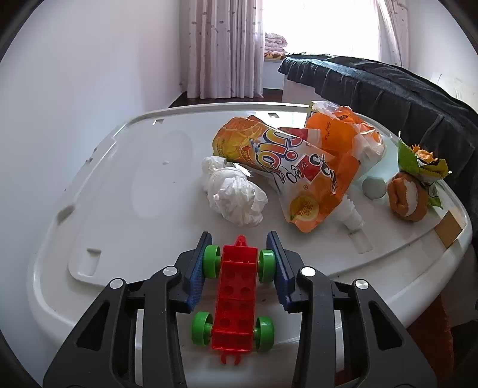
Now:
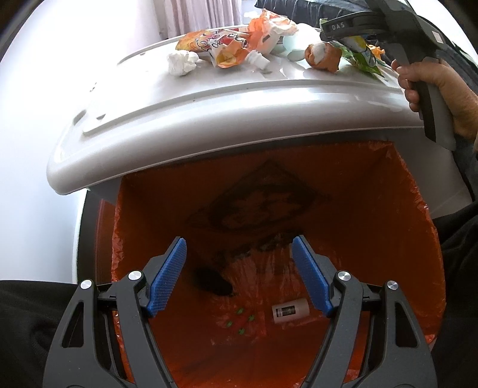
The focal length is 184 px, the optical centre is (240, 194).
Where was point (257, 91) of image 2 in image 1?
hidden
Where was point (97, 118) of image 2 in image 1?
[89, 250]
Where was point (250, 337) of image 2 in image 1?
out of view
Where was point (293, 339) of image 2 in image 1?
out of view
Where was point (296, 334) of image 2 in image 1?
out of view
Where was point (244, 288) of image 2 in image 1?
out of view
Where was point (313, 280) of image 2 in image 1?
on the gripper
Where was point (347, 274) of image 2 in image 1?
on the gripper
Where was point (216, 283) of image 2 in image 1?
out of view
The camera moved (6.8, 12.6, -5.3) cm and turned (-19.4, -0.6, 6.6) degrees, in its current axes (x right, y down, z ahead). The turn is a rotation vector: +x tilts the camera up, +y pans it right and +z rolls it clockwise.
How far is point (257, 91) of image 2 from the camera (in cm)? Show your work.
In image 1: hidden, so can't triangulate
Depth ~ 16.7 cm
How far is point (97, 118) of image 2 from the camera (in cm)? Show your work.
In image 1: (89, 250)
Lens distortion: too large to triangulate
Depth ~ 17.9 cm
